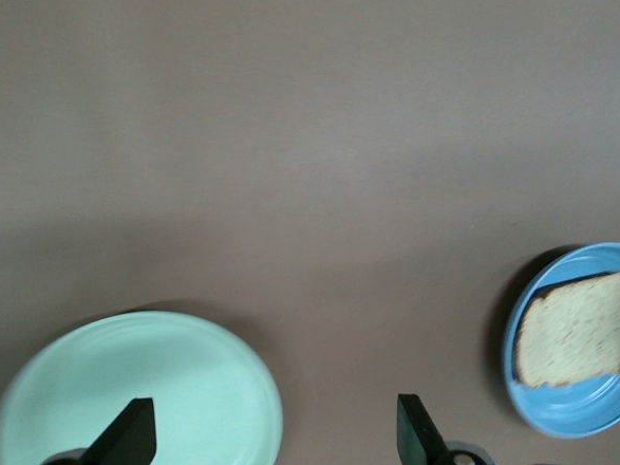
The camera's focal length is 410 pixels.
To blur out the part of the pale mint-green plate at (212, 391) for privacy, which half of the image can stay sharp, right or left?
right
If the camera swivels sideways, in which direction, left or right, does the blue plate at (577, 410) get centred before it is lost?
right
